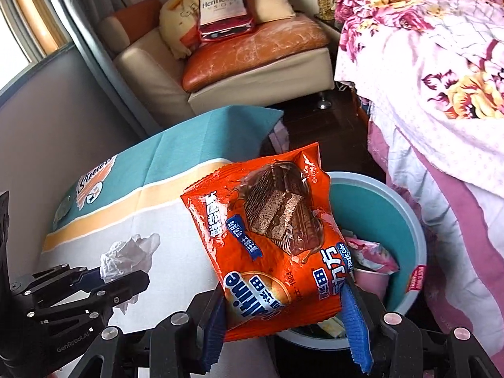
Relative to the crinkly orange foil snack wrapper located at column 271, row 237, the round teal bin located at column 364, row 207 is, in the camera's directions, 12.5 cm to the right, 1.7 cm up and 25.2 cm forward.
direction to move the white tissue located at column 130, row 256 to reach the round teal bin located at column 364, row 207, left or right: right
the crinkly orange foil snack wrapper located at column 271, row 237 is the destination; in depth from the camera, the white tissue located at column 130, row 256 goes closer
